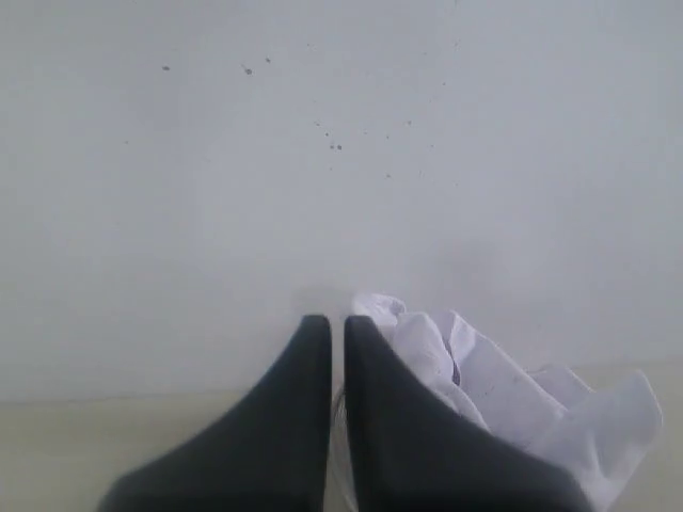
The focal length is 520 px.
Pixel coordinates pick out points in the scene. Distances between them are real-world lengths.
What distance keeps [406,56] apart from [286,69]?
138 millimetres

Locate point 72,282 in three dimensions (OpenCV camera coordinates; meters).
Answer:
(-0.312, 0.058, 0.618)

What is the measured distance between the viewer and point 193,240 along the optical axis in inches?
24.61

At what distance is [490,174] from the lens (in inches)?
25.70

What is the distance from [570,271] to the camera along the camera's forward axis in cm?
70.1

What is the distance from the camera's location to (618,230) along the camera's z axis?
0.69 metres

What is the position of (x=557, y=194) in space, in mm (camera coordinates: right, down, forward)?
(276, -47, 670)

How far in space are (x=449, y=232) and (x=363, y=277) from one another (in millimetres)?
124

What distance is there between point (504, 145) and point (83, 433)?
595mm

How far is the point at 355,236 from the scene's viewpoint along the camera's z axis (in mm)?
653

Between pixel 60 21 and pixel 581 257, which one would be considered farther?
pixel 581 257

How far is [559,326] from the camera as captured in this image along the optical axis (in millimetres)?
720

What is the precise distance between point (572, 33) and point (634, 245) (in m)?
0.29

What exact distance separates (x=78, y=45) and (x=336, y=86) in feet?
0.91

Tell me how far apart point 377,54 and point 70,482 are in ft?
1.79

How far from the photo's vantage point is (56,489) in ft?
1.66

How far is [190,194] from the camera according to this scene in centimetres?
61.1

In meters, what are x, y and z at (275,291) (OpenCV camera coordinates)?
(-0.080, 0.075, 0.656)

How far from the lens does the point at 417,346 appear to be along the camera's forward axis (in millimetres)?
531
